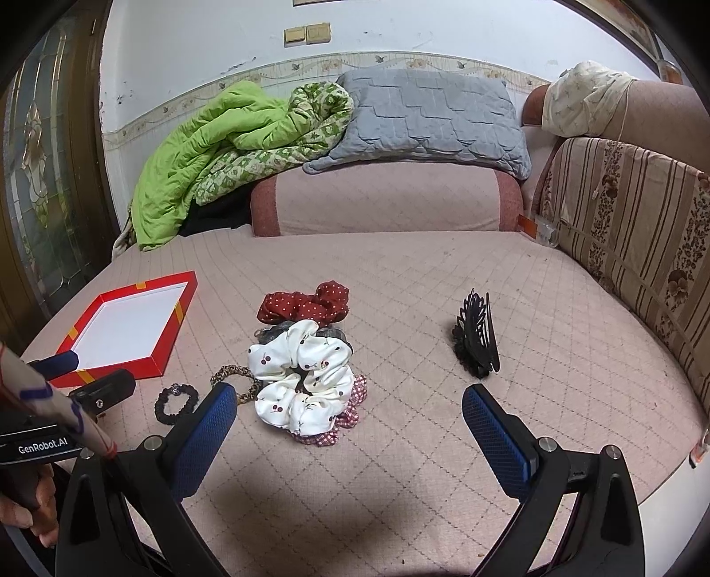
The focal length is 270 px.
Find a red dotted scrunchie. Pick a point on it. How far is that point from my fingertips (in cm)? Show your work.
Where the fingertips would meet: pixel (352, 381), depth ≈ 12.9 cm
Red dotted scrunchie: pixel (306, 304), depth ≈ 26.0 cm
Ahead = object depth - fingertip depth = 26.0 - 12.9 = 13.1 cm
Right of the fingertips ≈ -4.3 cm
Down from the fingertips ≈ -3.8 cm
Straight-line distance = sqrt(ahead^2 + right^2 + down^2) = sqrt(13.1^2 + (-4.3)^2 + (-3.8)^2) = 14.3 cm
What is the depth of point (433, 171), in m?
0.645
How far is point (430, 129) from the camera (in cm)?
60.4
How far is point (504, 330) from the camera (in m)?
0.321
